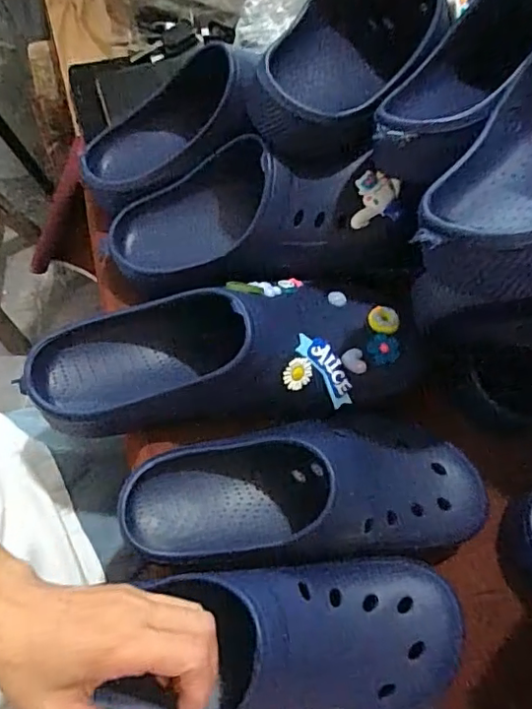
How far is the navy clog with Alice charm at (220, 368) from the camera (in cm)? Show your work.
Endpoints: (20, 378), (420, 339)
Real size: about 29.7 cm
Size in pixels = sqrt((420 - 20)^2 + (378 - 339)^2) = 402 px
Focal length: about 560 px
Distance from the camera = focal length * real size / size in pixels = 560 * 29.7 / 402 = 41.4 cm
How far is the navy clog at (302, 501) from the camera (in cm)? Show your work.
Endpoints: (119, 501), (485, 486)
Real size: about 25.7 cm
Size in pixels = sqrt((485 - 119)^2 + (501 - 486)^2) = 366 px
Distance from the camera = focal length * real size / size in pixels = 560 * 25.7 / 366 = 39.3 cm
